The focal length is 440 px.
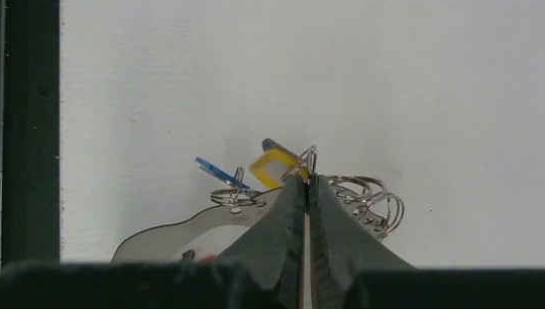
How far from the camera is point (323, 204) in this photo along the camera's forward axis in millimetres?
114

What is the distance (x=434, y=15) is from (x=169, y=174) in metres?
0.249

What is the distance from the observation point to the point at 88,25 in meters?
0.290

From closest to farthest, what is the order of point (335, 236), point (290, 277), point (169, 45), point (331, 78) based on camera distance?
1. point (290, 277)
2. point (335, 236)
3. point (169, 45)
4. point (331, 78)

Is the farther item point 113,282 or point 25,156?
point 25,156

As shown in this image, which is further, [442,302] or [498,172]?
[498,172]

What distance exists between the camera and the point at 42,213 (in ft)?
0.897

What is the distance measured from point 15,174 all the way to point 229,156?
0.417 ft

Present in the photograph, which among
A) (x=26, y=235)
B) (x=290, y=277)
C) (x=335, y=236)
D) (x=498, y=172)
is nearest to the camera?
(x=290, y=277)

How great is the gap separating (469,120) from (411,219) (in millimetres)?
100

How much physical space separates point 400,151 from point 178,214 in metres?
0.169

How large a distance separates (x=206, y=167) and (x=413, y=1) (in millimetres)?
218

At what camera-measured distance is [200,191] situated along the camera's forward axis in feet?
0.963

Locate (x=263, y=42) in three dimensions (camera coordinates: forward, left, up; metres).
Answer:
(0.315, 0.006, 0.081)

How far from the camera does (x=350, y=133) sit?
1.058 ft

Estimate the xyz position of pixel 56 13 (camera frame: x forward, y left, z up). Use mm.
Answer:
(287, 138, 91)

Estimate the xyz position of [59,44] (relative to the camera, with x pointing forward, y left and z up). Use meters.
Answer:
(0.286, 0.135, 0.070)

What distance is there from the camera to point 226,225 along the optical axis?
29.2cm

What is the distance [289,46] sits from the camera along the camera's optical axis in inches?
12.56

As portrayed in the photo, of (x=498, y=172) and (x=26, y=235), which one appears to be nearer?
(x=26, y=235)

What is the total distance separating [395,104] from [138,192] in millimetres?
197

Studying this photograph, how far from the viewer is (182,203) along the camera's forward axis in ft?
0.953

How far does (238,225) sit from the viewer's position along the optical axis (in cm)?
29.1
